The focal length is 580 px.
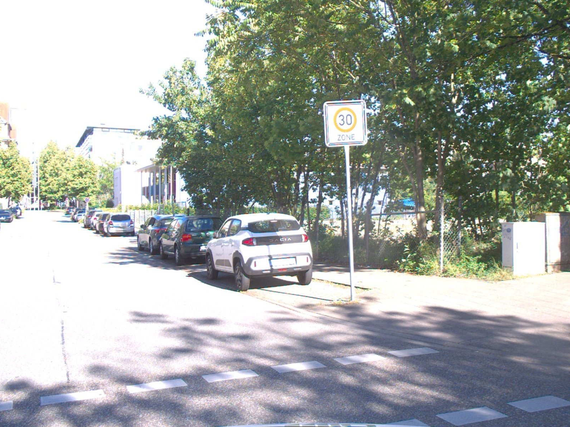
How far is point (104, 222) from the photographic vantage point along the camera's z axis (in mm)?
41689

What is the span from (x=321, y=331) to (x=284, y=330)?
49cm

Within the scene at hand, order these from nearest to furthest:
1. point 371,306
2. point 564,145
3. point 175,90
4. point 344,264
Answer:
point 371,306
point 564,145
point 344,264
point 175,90

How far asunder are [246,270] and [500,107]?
24.4ft

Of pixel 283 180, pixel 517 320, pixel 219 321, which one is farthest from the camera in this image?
pixel 283 180

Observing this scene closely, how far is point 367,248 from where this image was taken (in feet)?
50.3

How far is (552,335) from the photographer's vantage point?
6.76 m

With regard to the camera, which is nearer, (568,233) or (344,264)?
(568,233)

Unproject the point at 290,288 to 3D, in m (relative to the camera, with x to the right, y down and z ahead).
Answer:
(0.10, 1.43, 11.53)

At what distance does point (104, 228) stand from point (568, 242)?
35406 millimetres

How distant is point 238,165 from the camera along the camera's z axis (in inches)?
944

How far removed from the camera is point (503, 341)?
6615mm

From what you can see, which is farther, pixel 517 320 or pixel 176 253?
pixel 176 253

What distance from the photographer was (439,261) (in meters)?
12.0

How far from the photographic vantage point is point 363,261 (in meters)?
15.0

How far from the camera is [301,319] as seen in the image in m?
8.13

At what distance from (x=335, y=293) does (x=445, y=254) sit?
9.53ft

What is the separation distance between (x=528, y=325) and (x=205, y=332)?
4132 millimetres

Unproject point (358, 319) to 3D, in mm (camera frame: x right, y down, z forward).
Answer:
(1026, 1405, 8018)

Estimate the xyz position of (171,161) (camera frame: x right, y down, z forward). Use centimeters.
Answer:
(-587, -257, 3003)

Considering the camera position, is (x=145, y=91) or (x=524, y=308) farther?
(x=145, y=91)

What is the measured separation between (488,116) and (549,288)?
5260mm

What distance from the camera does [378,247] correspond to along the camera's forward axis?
17335 mm
